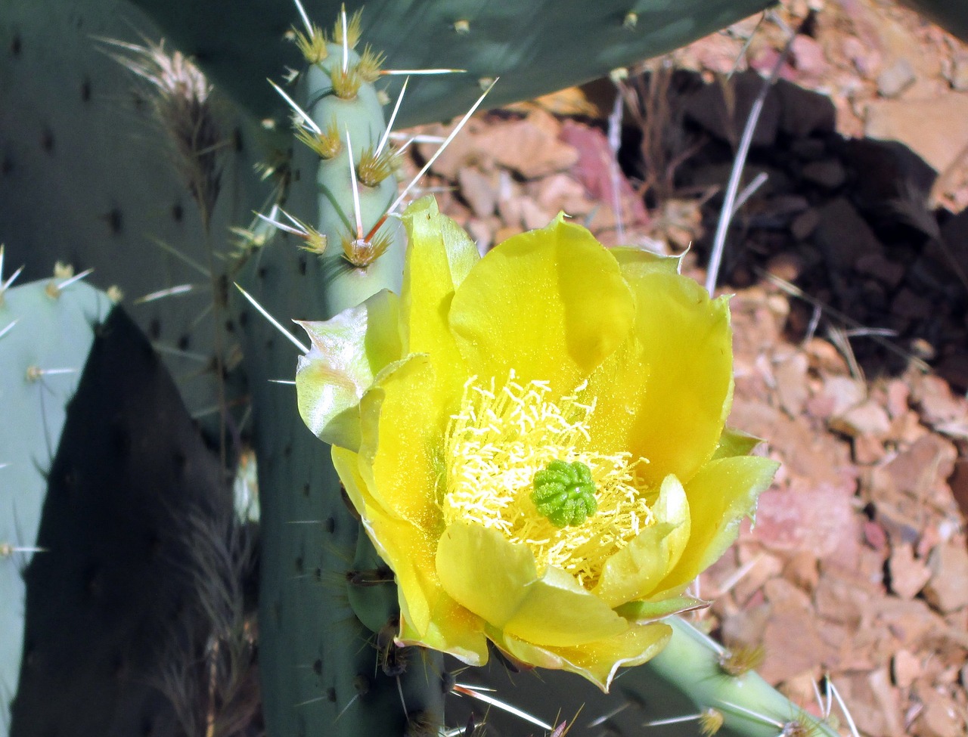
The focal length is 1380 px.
**Question:** Am I right that the flat stone near (x=806, y=518) is wider than 40 millimetres? Write 1 for yes and 0 for no.
**Answer:** 0

**Question:** Ignore everything else; how wide is the flower center near (x=536, y=475)? Roughly is fine.
**Answer:** 35 millimetres

**Question:** Not the pixel distance, the real one: how far is the yellow petal near (x=667, y=376) from the flat stone near (x=806, y=518)? Roughly is fine.
**Answer:** 176 millimetres

